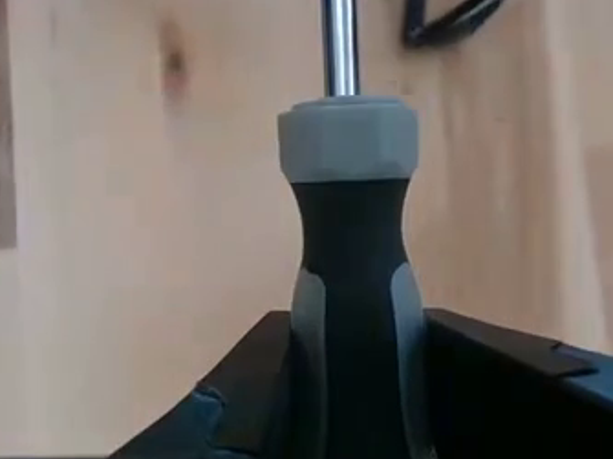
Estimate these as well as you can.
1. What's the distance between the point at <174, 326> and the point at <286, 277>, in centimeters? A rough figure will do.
approximately 4cm
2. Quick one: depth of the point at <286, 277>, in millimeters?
approximately 184mm
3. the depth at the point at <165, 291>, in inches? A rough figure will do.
approximately 7in
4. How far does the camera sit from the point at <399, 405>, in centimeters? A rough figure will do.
approximately 9cm
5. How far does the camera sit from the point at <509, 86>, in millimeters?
approximately 195mm
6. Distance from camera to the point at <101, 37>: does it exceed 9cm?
yes
